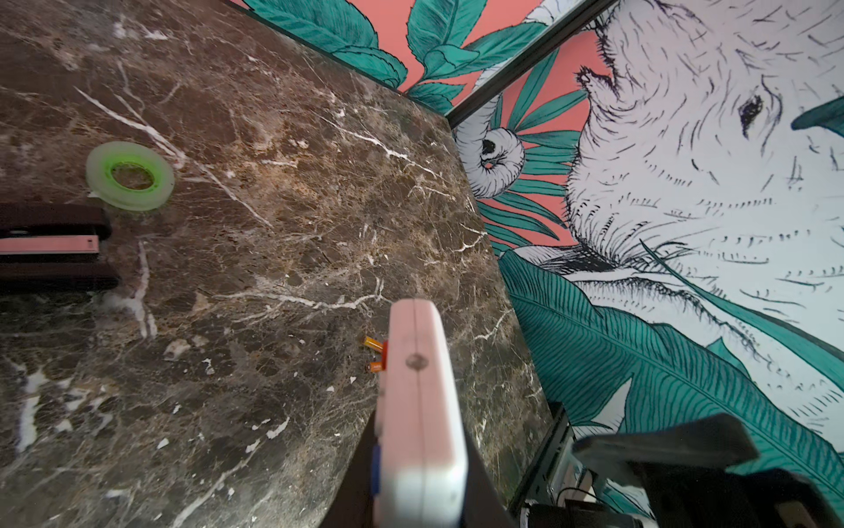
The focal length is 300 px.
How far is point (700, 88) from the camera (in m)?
0.52
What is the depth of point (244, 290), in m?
0.28
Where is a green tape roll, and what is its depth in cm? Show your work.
Pixel: (115, 155)
Opposite edges: (119, 207), (139, 144)
Size in pixels = √((139 − 119)² + (207 − 144)²) = 66 px
True size ≈ 5.1 cm
Depth = focal length × true size ÷ size in pixels = 300 × 5.1 ÷ 66 = 23.2 cm
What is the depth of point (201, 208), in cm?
27.1
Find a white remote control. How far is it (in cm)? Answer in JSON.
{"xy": [423, 492], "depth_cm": 4.8}
